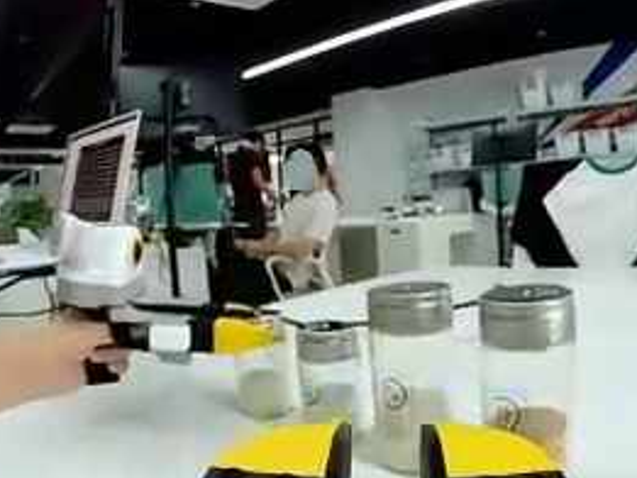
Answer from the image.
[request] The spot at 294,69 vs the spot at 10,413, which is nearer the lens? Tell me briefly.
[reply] Should be the spot at 10,413.
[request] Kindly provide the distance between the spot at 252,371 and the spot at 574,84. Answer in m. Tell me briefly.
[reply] Best guess: 5.39 m.
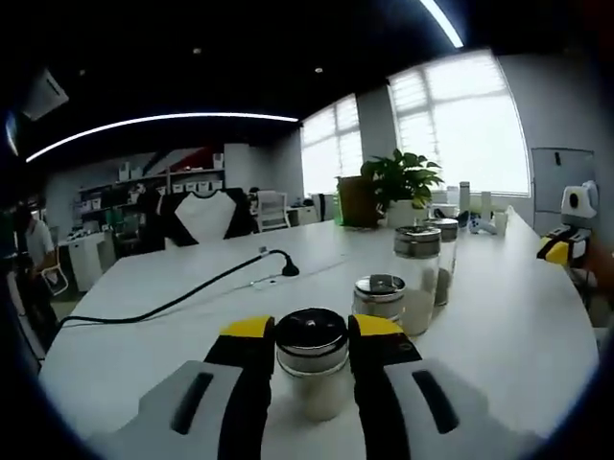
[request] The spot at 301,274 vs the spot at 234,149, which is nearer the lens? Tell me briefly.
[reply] Should be the spot at 301,274.
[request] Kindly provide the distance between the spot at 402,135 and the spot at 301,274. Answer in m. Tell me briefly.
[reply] Best guess: 2.68 m.
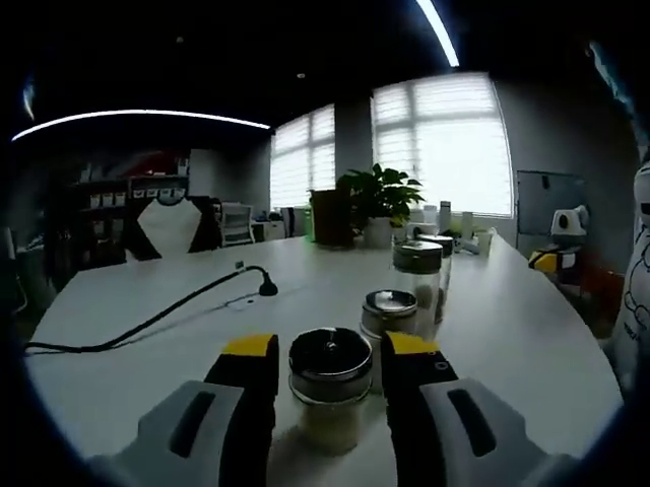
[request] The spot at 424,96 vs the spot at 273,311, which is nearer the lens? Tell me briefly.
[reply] Should be the spot at 273,311.
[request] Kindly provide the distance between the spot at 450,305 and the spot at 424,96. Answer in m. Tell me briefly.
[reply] Best guess: 2.80 m.
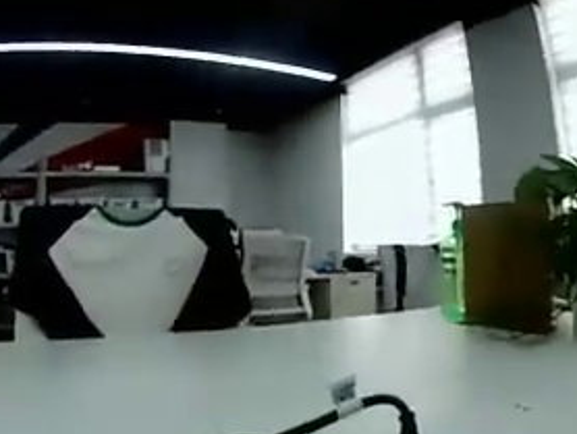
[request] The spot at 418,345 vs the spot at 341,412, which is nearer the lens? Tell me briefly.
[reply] Should be the spot at 341,412.
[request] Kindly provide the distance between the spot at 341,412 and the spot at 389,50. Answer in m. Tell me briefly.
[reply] Best guess: 3.93 m.
